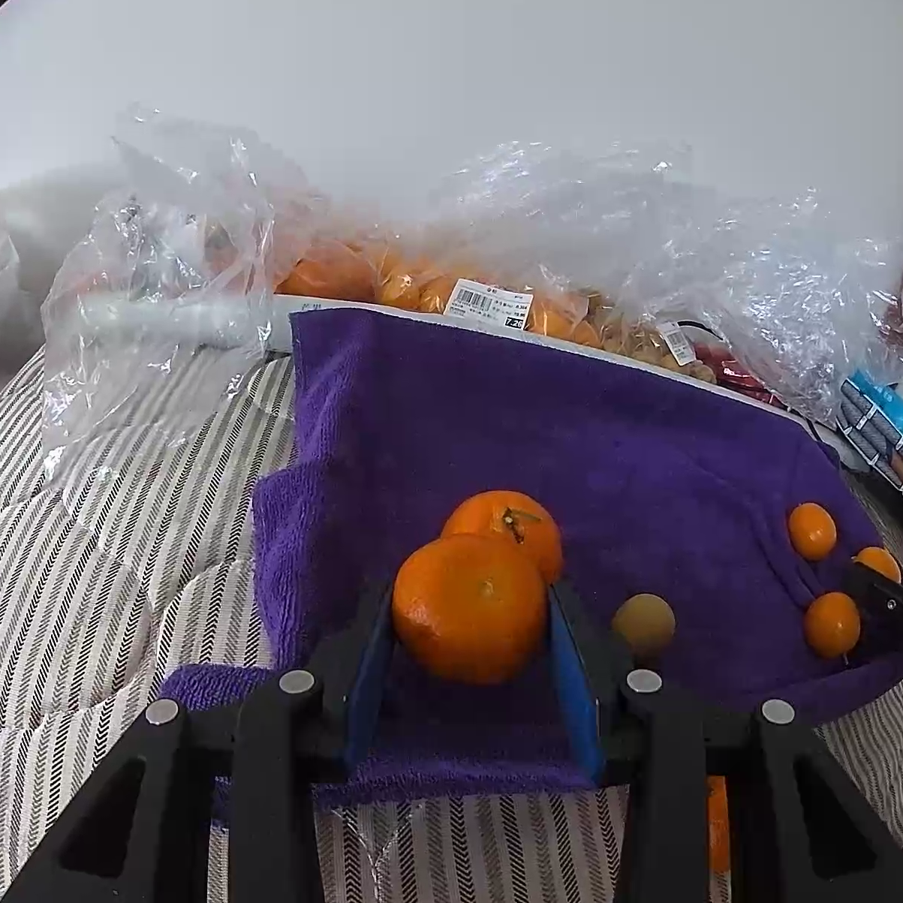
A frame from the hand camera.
Q1. Which side of the photo is the purple towel near (669, 486) not on, left or right?
A1. Left.

Q2. If someone blew on the purple towel near (669, 486) from the side facing the middle of the photo, which way would it drift in the image, left or right?
A2. Right.

